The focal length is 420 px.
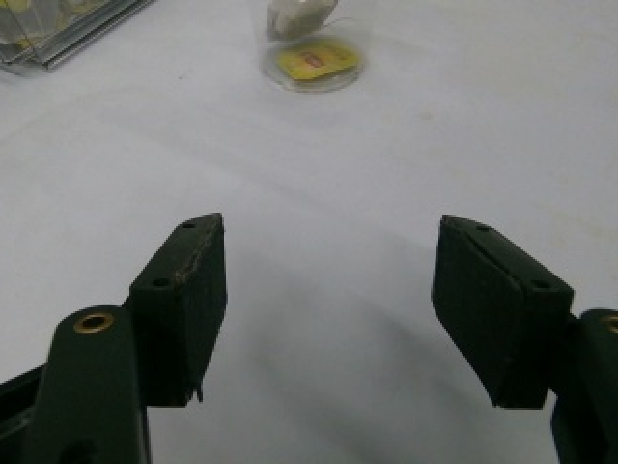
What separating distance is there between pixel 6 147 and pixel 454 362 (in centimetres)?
18.5

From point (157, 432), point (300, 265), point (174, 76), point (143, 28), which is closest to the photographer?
point (157, 432)

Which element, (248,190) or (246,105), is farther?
(246,105)

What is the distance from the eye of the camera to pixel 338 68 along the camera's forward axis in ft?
0.593

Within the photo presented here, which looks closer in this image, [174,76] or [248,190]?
[248,190]

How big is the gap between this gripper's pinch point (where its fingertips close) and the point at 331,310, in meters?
0.019

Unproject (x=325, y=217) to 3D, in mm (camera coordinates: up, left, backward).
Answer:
(5, -5, -142)

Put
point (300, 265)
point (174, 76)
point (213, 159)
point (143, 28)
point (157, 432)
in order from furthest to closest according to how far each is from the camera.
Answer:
1. point (143, 28)
2. point (174, 76)
3. point (213, 159)
4. point (300, 265)
5. point (157, 432)

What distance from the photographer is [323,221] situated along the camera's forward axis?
0.464 feet

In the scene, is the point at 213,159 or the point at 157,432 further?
the point at 213,159

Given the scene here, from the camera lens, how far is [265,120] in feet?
0.563

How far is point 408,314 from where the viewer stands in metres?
0.122

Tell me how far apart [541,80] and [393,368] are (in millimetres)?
145

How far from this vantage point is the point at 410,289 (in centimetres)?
12.6

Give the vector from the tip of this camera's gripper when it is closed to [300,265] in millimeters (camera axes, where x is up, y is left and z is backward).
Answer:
(-4, 8, -19)

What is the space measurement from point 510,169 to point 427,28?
3.83 inches

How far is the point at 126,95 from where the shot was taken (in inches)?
7.25

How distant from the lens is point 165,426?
105 millimetres

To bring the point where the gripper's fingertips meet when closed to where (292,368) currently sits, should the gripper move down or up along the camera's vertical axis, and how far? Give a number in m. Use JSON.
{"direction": "down", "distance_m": 0.030}

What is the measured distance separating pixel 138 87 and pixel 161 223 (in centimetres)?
8.1

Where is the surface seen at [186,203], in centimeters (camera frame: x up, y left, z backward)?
(1.0, 4.3, -14.7)

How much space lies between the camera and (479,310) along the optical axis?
7.9 cm

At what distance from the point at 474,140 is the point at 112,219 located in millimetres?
136

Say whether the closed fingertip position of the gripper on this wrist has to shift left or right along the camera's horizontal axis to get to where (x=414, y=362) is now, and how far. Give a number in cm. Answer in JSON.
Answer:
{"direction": "right", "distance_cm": 2.3}

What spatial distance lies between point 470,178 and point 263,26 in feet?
0.333

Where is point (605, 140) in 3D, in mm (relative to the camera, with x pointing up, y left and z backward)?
(35, -111, -160)

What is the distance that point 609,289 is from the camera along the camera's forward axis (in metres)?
0.125
